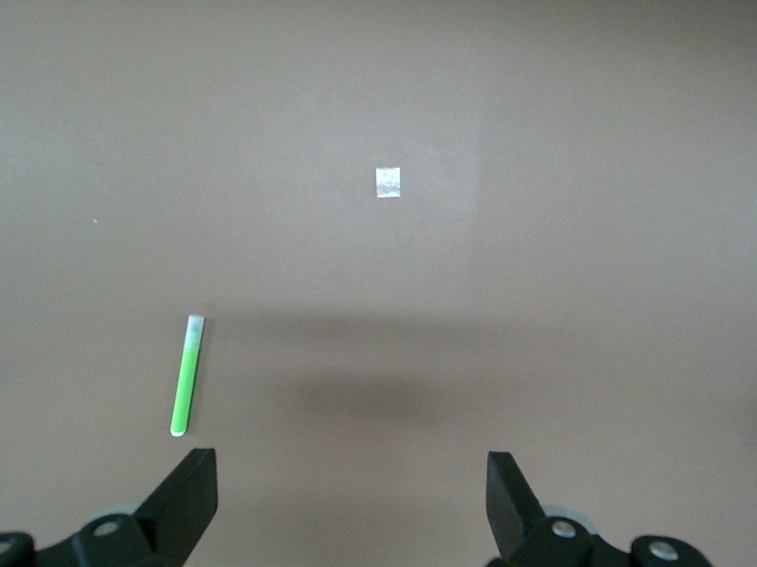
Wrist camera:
> How far away along the pointing direction is the small pale scrap at (387, 176) from the gripper fingertips?
1) 69.0 centimeters
2) 150.5 centimeters
3) 31.7 centimeters
4) 328.2 centimeters
3) 31.7 centimeters
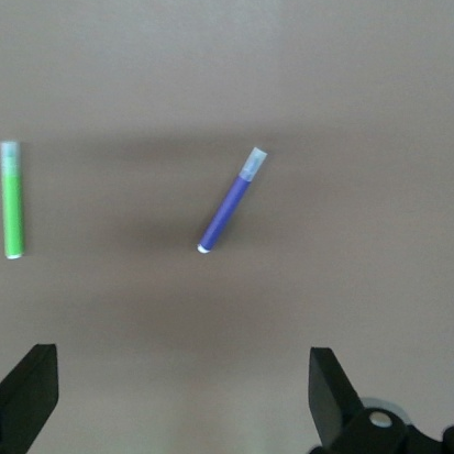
> How far away along the pointing direction is the purple pen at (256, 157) from the gripper fingertips?
1) 18.8 centimeters
2) 29.9 centimeters
3) 47.4 centimeters
2) 29.9 centimeters
